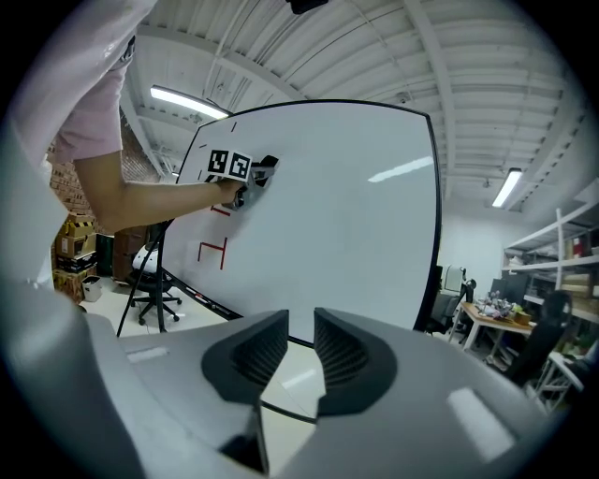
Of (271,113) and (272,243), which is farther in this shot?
(271,113)

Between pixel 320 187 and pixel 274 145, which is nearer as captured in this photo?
pixel 320 187

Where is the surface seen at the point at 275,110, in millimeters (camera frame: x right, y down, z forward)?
(-109, -568, 495)

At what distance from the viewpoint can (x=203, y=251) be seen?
51.5 centimetres

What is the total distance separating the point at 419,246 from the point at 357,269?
0.192 m

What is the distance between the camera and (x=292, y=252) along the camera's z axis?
41.6 cm

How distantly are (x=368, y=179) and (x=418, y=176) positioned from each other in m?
0.167

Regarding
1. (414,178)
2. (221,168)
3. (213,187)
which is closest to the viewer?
(221,168)

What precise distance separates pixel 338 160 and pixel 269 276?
427mm

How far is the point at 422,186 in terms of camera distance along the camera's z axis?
33.2 cm

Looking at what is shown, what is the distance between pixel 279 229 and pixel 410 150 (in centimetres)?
50.7

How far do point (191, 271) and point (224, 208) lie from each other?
328 mm

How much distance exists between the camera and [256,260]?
17.50 inches

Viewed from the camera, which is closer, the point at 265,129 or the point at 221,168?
the point at 221,168

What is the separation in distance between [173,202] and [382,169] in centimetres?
56.6

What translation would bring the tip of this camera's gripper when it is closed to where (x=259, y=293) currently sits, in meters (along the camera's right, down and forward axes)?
(-0.125, 0.126, 0.326)

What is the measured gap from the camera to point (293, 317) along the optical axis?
39.7 centimetres

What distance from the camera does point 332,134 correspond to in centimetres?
41.7

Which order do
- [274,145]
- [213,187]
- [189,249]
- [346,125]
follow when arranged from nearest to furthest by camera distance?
[213,187] → [346,125] → [274,145] → [189,249]

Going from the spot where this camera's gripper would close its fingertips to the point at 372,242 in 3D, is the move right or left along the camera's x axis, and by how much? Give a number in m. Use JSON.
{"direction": "right", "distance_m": 0.206}

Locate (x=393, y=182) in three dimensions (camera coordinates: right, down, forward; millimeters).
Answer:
(276, -164, 357)

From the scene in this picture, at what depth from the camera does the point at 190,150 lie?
63.5cm

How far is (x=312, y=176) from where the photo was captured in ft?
1.382

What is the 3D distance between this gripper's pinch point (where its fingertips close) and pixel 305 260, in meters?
0.298

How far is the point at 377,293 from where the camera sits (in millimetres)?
345

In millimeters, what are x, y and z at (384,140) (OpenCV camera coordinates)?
(277, -323, 370)

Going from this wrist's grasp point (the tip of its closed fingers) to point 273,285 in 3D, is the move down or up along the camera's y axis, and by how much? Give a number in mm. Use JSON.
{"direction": "down", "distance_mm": 95}
